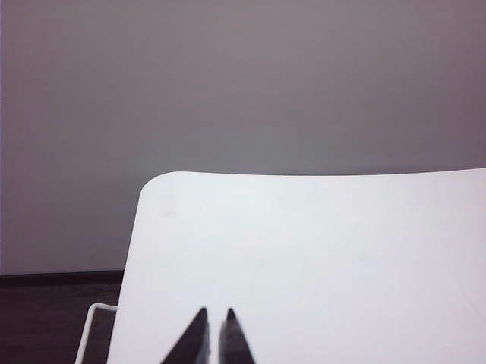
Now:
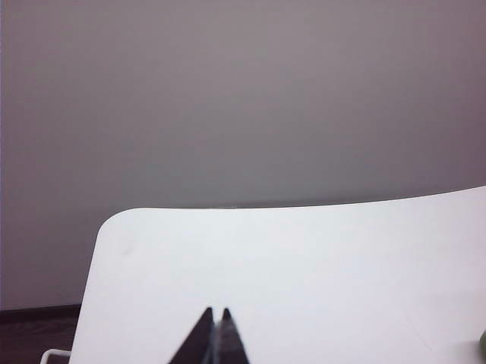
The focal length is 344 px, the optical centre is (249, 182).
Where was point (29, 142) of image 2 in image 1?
[68, 107]
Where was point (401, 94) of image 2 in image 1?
[454, 62]
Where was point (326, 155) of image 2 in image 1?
[367, 127]
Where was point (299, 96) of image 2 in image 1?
[343, 63]
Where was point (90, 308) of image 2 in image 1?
[135, 265]
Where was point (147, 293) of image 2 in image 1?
[190, 254]
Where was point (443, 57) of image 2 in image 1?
out of view
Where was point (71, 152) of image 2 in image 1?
[108, 119]
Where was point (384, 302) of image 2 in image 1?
[439, 276]
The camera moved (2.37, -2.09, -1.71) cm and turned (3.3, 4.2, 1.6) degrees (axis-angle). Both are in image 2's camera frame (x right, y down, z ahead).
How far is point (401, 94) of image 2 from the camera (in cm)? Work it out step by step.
Same point in image 1: (454, 62)
Lens distortion: small
Corrected for the turn = (454, 62) rotated by (-3.3, -4.2, -1.6) degrees = (415, 83)
Parallax in x = 415 − 401 = 14 px
Pixels from centre = 415 − 249 = 166 px
Depth = (focal length × move right − pixels from centre × move ahead) / parallax = (344 × 2.37 − 166 × (-1.71)) / 14 = (815.28 − (-283.86)) / 14 = 1099.14 / 14 = 78.5 cm
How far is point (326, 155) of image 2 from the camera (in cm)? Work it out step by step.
Same point in image 1: (367, 127)
Lens distortion: small
Corrected for the turn = (367, 127) rotated by (-3.3, -4.2, -1.6) degrees = (337, 145)
Parallax in x = 337 − 326 = 11 px
Pixels from centre = 337 − 249 = 88 px
Depth = (focal length × move right − pixels from centre × move ahead) / parallax = (344 × 2.37 − 88 × (-1.71)) / 11 = (815.28 − (-150.48)) / 11 = 965.76 / 11 = 87.8 cm
